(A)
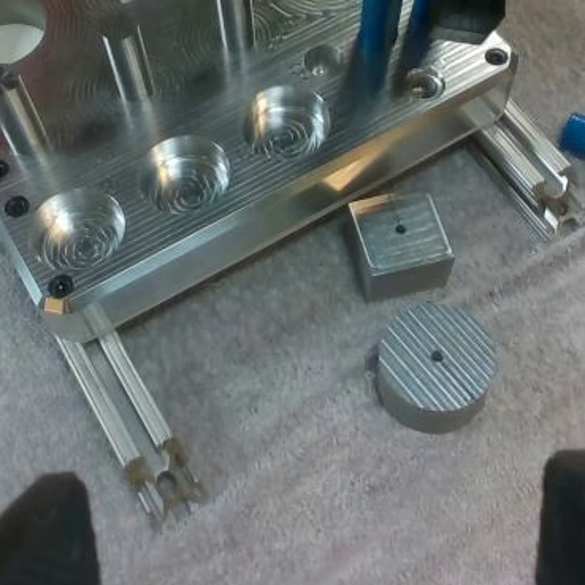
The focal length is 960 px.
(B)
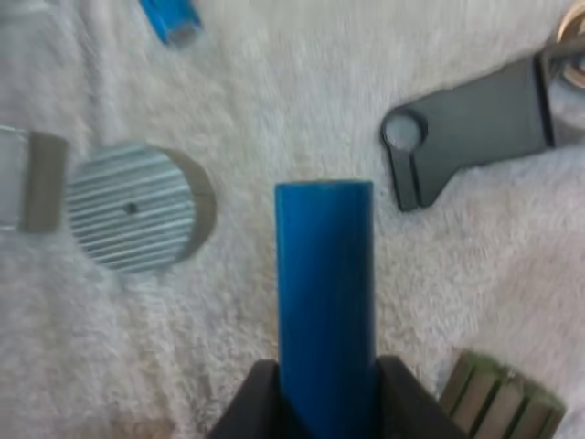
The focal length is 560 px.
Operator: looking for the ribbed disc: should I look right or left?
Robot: left
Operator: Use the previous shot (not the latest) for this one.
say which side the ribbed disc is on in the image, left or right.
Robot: right
